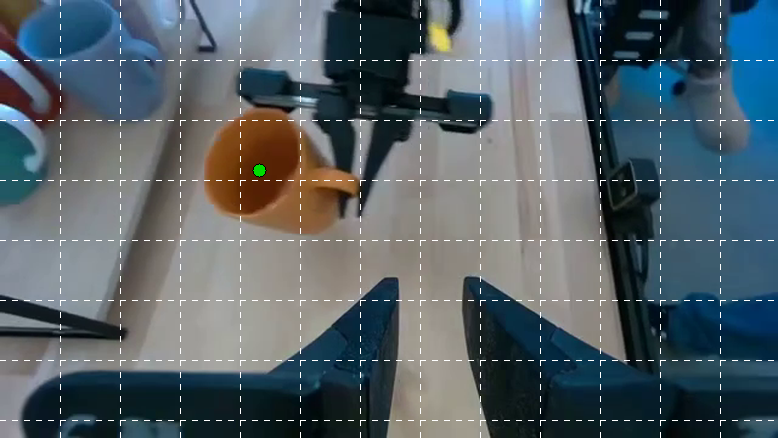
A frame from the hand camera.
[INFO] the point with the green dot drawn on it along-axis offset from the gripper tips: 0.230 m
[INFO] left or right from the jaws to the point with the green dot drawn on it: Left
